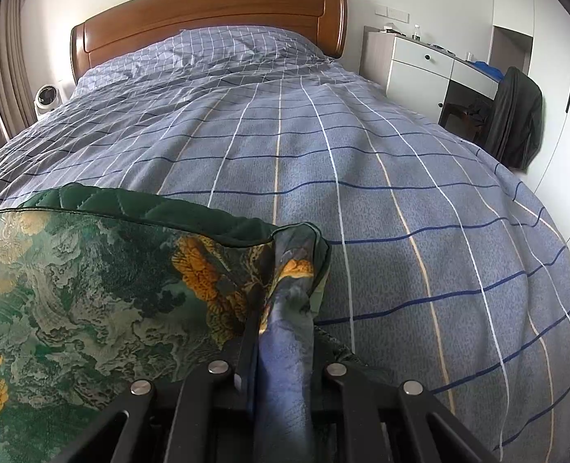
camera to point x=342, y=250 distance pls
Use inches. Leave out the unit.
5.4
Checking: how far is point x=190, y=53 from my camera right now (inches)? Leave out the unit.
35.0
Which is nearer to us in this shot, point x=449, y=114 or point x=441, y=139?
point x=441, y=139
